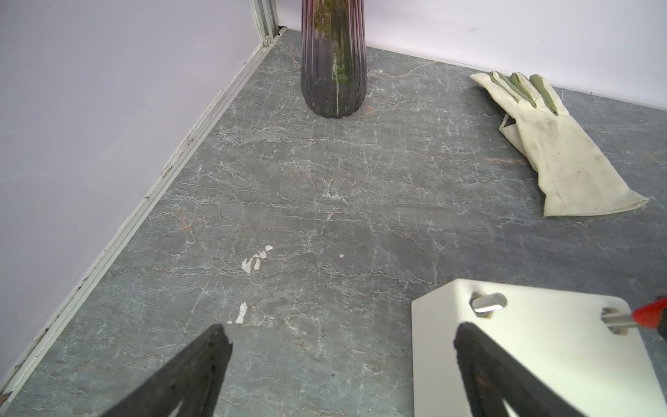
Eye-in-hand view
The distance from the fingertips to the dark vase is 32 cm.
